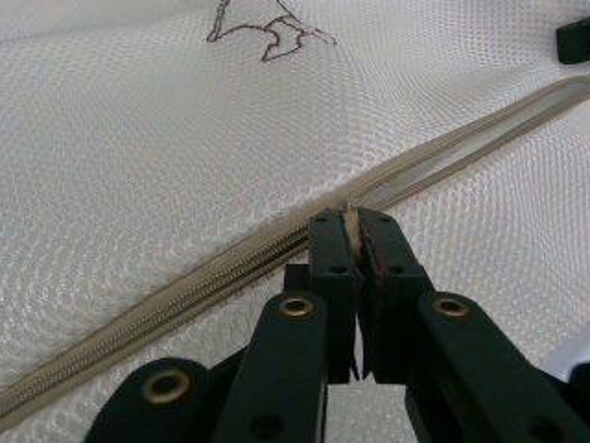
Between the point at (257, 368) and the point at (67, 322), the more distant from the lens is the point at (67, 322).
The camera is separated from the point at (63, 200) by 6.4 inches.
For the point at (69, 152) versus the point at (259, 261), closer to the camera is the point at (259, 261).
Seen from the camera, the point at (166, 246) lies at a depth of 5.4 inches.
